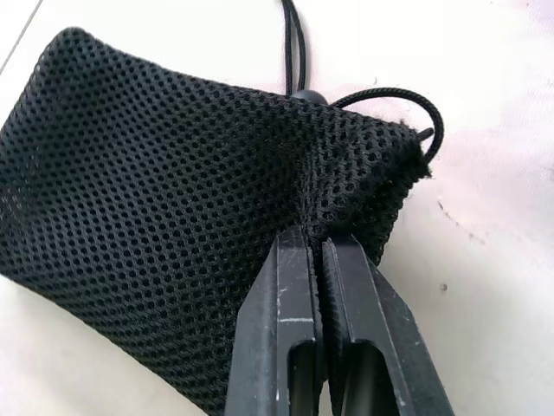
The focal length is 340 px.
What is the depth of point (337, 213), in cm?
7.7
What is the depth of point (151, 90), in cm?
11.2
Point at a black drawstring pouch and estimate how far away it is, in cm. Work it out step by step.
Pixel: (173, 208)
Opposite edges: (108, 338), (248, 88)
Apparent size = sqrt((248 - 108)^2 + (338 - 88)^2) = 287 px
Physical size: about 8.6 cm
Depth = focal length * physical size / apparent size = 340 * 8.6 / 287 = 10.2 cm
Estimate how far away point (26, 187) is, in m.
0.116
